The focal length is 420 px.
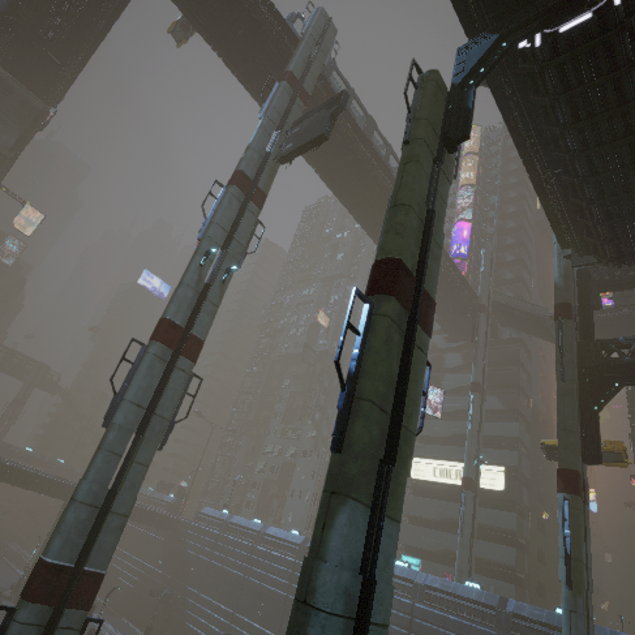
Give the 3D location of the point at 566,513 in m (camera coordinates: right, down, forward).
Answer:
(10.44, 8.28, 18.63)

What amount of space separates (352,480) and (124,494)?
10.6m

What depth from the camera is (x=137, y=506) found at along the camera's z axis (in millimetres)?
47711

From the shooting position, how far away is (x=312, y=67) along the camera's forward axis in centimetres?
2724

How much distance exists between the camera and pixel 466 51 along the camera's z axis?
14435 millimetres

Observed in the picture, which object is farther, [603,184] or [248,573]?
[248,573]

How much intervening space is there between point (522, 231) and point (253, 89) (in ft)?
147

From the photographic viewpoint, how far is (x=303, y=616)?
673 centimetres

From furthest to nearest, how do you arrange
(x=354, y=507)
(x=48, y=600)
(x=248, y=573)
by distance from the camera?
(x=248, y=573), (x=48, y=600), (x=354, y=507)

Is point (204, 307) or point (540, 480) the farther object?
point (540, 480)

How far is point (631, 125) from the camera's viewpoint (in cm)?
1502

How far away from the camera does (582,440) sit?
68.2 ft

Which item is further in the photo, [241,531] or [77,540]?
[241,531]

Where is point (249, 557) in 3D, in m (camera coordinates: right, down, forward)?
(-7.14, 24.77, 42.73)

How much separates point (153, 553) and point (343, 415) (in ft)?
185

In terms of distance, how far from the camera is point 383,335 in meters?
9.13

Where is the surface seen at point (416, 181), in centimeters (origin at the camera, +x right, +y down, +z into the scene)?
(265, -369, 1160)

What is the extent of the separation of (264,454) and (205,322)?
56.6 m

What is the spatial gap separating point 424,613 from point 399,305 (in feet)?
102

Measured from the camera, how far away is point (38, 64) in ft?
110

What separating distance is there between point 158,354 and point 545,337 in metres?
42.5

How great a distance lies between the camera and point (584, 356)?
22970mm

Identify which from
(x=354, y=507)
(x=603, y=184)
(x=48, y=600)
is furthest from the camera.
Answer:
(x=603, y=184)
